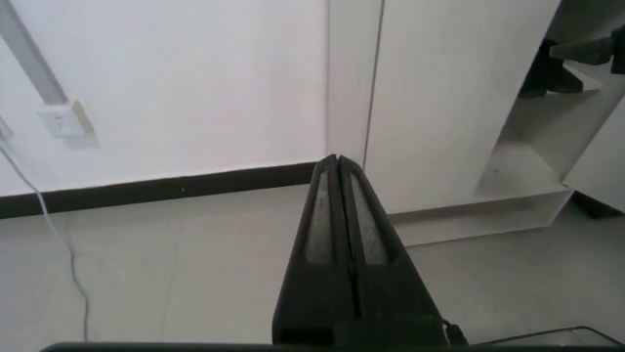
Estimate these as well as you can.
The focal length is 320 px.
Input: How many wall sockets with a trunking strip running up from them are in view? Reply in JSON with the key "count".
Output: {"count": 1}
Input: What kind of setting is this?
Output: Indoors, a room with white walls
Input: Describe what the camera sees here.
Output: A dark gripper with two closed fingers points into a room with a pale floor and a white wall edged by a dark skirting board. White cabinet panels stand on the right, with an open shelf space holding something black. On the left, a white cable runs down from near a wall socket and trails across the floor.
Input: How far is the floor at (195,275) to point (217,249)? Answer in a sentence.
Output: The Euclidean distance from the floor at (195,275) to point (217,249) measures 7.0 cm.
Input: What's the camera depth reading for point (479,223)? Answer in a sentence.
Output: Looking through the camera, point (479,223) is about 76.4 cm away.
